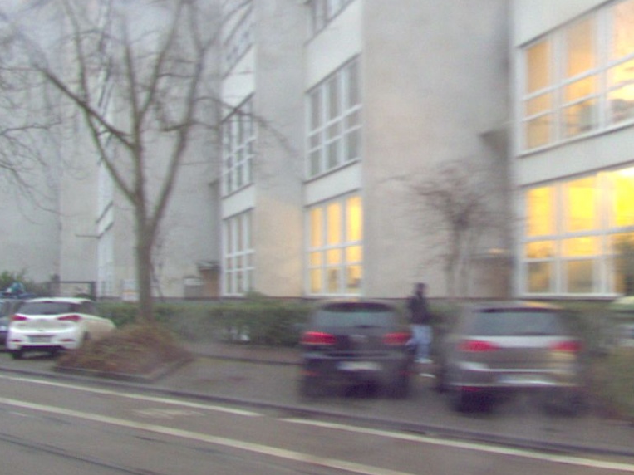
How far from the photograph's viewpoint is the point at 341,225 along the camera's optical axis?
24360 millimetres

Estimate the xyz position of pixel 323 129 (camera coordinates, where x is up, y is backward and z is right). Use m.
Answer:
(3.25, -26.18, 0.25)

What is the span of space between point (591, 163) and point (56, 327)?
13.1 metres

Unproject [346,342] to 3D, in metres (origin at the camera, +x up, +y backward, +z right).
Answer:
(-1.48, -11.95, 0.45)

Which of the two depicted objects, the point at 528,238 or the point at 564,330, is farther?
the point at 528,238

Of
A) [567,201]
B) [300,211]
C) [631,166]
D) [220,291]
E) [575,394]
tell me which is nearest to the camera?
[575,394]

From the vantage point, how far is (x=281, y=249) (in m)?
27.3

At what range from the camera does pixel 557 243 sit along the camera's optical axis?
20.4 m

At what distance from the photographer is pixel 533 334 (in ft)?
33.1

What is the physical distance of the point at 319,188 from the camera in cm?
2610

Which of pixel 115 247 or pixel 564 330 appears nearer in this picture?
pixel 564 330

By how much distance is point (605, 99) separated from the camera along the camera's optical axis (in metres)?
18.6

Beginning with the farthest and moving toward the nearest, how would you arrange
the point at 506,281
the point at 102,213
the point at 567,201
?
the point at 102,213 → the point at 506,281 → the point at 567,201

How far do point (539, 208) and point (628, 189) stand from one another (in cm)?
288

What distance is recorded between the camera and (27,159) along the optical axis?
4962cm

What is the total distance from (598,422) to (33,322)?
14275mm

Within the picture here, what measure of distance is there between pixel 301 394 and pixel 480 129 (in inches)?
531

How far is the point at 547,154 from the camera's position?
20.8 m

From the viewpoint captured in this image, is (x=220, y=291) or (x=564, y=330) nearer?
(x=564, y=330)

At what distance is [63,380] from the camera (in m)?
15.9

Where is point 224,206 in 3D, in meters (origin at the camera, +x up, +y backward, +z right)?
(1.13, -32.02, -3.44)

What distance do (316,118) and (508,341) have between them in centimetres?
1862

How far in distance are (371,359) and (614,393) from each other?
11.2 feet
